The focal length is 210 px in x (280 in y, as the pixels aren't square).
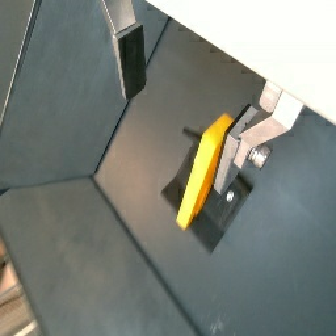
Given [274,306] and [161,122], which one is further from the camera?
[161,122]

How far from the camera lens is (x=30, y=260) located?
1.373 feet

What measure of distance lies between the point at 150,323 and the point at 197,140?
10.63 inches

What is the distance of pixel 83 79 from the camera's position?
0.42m

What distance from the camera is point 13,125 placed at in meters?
0.43

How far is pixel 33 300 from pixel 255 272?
0.41 metres

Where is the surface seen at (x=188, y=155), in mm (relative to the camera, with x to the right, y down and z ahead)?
(45, -18, 386)

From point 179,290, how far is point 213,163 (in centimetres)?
23.7

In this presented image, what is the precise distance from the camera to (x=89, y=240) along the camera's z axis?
0.44m

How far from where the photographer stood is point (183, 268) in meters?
0.40

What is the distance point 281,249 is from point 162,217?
216mm

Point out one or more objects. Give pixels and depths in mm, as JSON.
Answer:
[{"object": "block", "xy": [203, 173], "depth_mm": 263}]

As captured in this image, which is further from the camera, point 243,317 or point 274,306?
point 243,317

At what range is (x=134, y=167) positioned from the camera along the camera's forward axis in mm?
451

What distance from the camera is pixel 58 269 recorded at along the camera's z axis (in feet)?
1.36

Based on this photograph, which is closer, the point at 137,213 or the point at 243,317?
the point at 243,317

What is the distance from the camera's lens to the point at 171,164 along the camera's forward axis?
0.41 m

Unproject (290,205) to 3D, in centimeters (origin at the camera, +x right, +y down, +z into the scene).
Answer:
(19.7, 4.4, 31.6)
